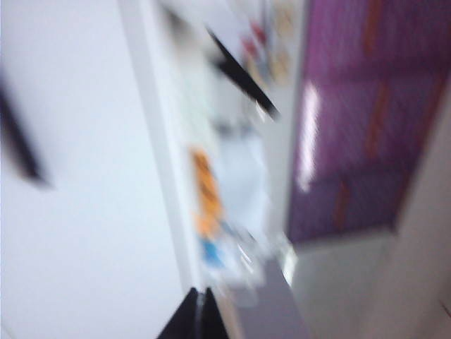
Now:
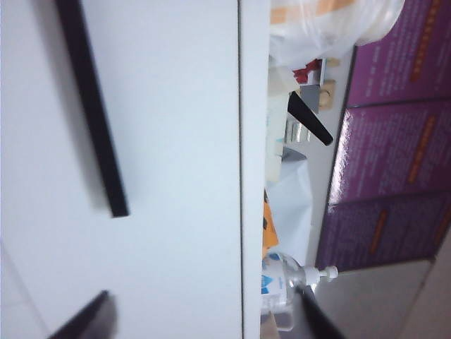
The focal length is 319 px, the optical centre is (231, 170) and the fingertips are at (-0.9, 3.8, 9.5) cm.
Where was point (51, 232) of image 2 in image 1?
out of view
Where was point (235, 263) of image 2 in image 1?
[168, 231]
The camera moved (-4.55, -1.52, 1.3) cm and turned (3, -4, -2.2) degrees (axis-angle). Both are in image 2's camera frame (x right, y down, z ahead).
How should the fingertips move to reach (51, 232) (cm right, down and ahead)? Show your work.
Same point in image 1: out of view, so can't triangulate
Estimated depth ~ 25.4 cm
Right of the camera = (x - centre x) * depth / focal length = (51 - 231) * 25.4 / 319 = -14.3 cm
Down from the camera = (y - centre y) * depth / focal length = (232 - 170) * 25.4 / 319 = 4.9 cm
From the fingertips = (right, down, depth) - fingertips = (-14.3, 4.9, 25.4) - (-0.9, 3.8, 9.5) = (-13.4, 1.1, 15.9) cm
If I closed now, would that point be between the fingertips? no
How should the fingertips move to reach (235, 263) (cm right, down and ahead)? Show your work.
Same point in image 1: (168, 231)
Lens distortion: small
Without the rotation = (168, 231) rotated by (-3, 4, 2.2) degrees = (188, 246)
Disparity in x = 188 - 235 = -47 px
Pixels from centre = 188 - 231 = -43 px
Depth = (focal length * move right - pixels from centre * move ahead) / disparity = (319 * (-4.55) - (-43) * 1.3) / (-47) = (-1451.45 - (-55.9)) / (-47) = -1395.55 / (-47) = 29.7 cm
Right of the camera = (x - centre x) * depth / focal length = (235 - 231) * 29.7 / 319 = 0.4 cm
Down from the camera = (y - centre y) * depth / focal length = (263 - 170) * 29.7 / 319 = 8.7 cm
From the fingertips = (right, down, depth) - fingertips = (0.4, 8.7, 29.7) - (-0.9, 3.8, 9.5) = (1.3, 4.9, 20.2) cm
If I closed now, would that point be between the fingertips? no
